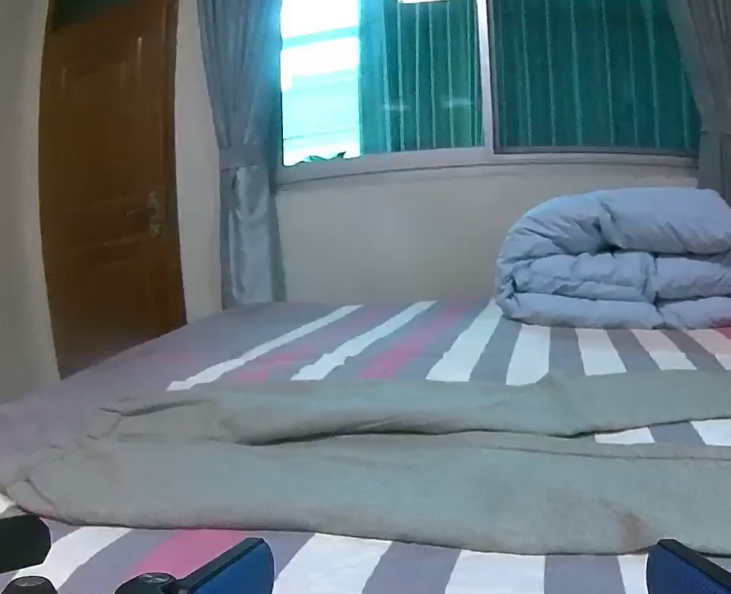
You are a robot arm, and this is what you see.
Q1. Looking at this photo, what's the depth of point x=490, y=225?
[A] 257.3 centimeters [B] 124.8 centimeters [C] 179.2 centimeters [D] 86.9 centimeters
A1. C

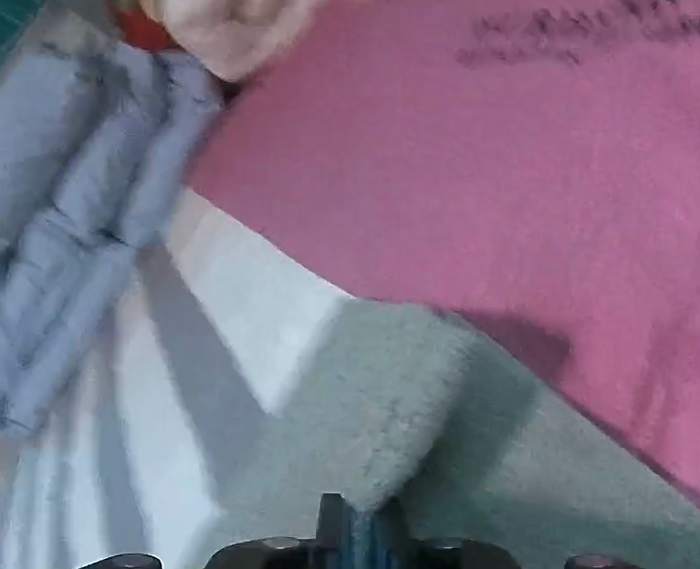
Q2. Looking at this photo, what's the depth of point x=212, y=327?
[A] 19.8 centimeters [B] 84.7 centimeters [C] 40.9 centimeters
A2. C

